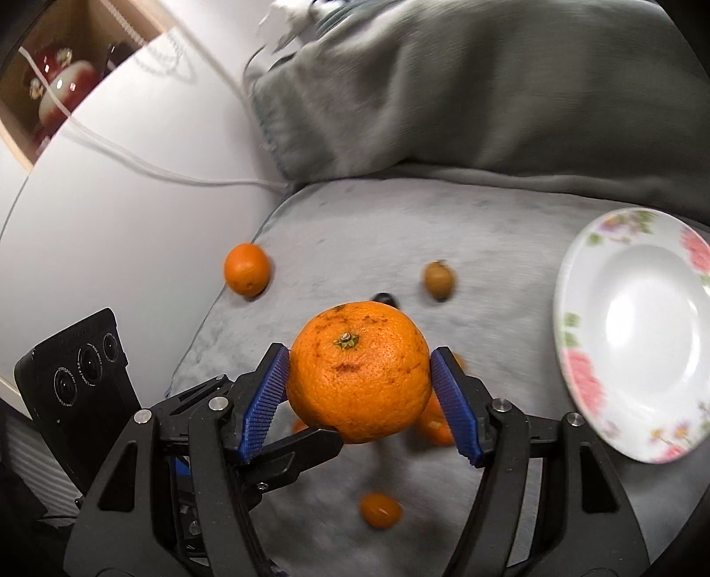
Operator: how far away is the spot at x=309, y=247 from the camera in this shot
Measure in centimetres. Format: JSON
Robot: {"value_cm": 34}
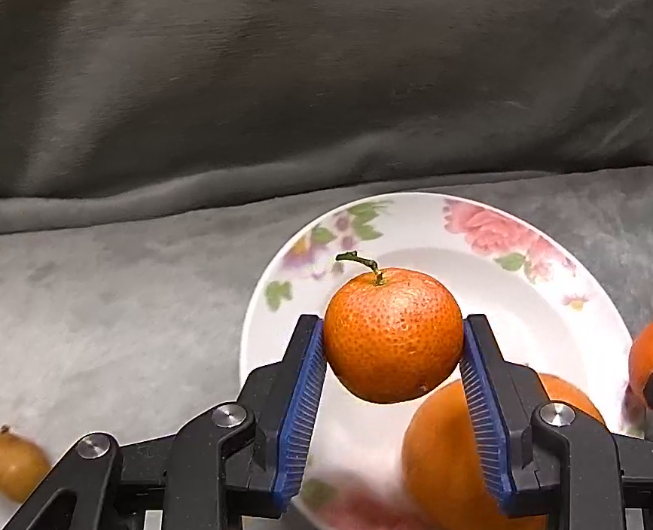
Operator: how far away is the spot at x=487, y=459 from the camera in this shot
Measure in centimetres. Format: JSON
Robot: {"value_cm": 8}
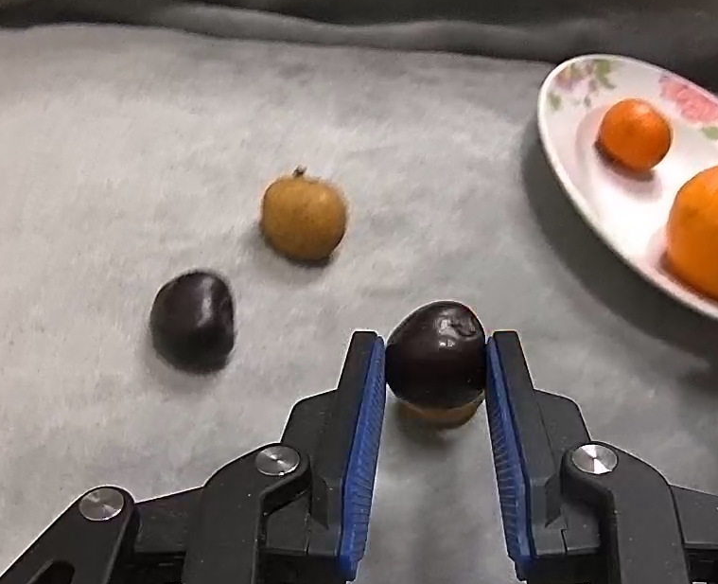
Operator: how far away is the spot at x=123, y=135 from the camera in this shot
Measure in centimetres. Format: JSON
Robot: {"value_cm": 21}
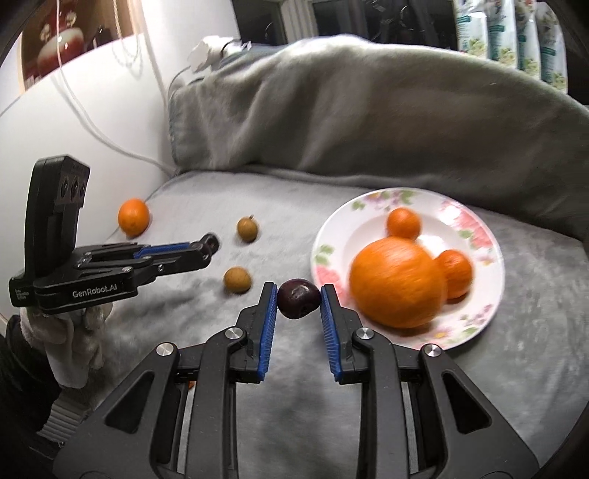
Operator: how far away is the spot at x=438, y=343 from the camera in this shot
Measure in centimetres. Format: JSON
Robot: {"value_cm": 12}
